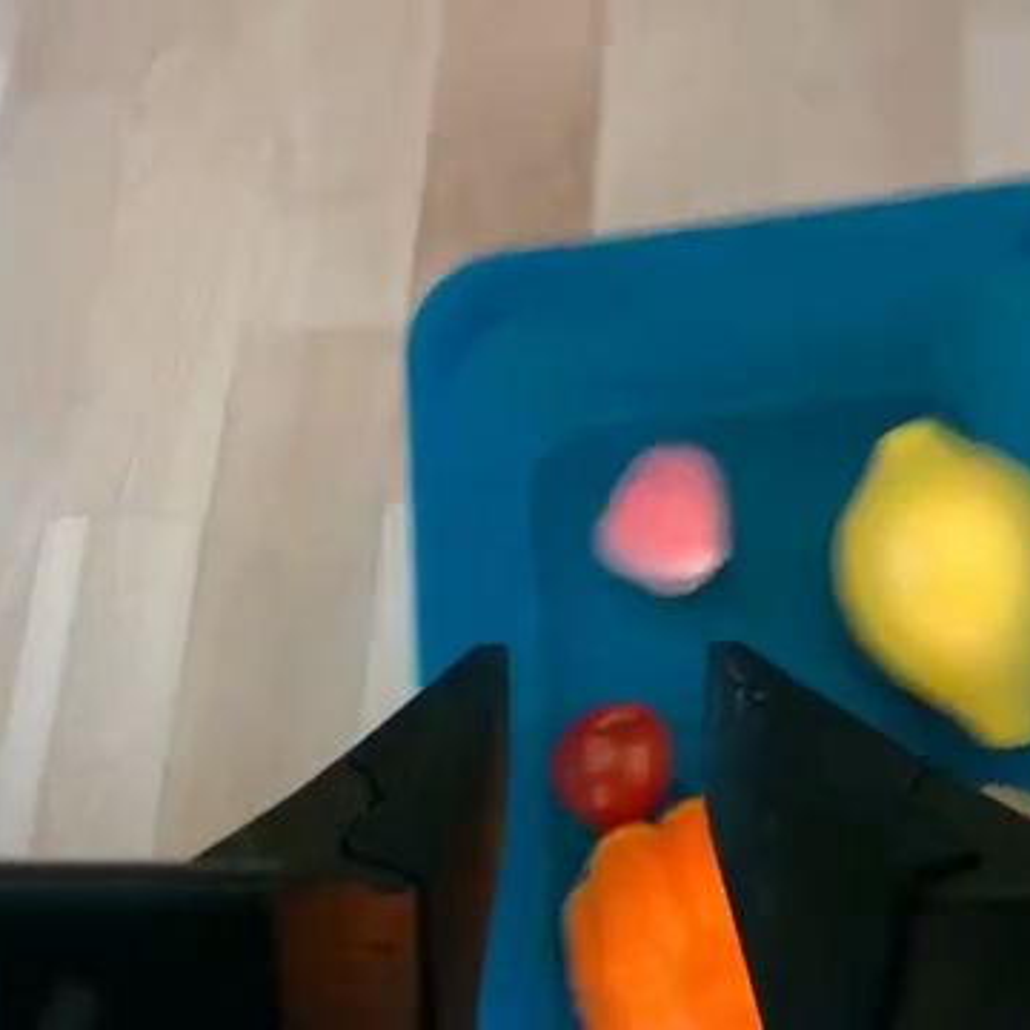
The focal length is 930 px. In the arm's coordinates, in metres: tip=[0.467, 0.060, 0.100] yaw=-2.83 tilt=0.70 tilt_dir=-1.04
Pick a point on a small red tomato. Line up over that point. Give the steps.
Small red tomato: at (610, 759)
Where the gripper would land: (651, 750)
Gap right in the image ≈ -0.008 m
Gap up in the image ≈ -0.002 m
Image right, in the arm's axes = (cos(yaw), sin(yaw)) = (cos(-2.83), sin(-2.83)) = (-0.952, -0.307)
Image up, in the arm's axes = (-sin(yaw), cos(yaw)) = (0.307, -0.952)
Move = gap right × image right + gap up × image up = -0.008 × (-0.952, -0.307) + (-0.002) × (0.307, -0.952) = (0.007, 0.004) m
Target = tip + move = (0.467, 0.060) + (0.007, 0.004) = (0.474, 0.064) m
Distance to move = √(0.007² + 0.004²) = 0.008 m
Lined up before moving (within 0.02 m)? 0.008 < 0.02, so yes
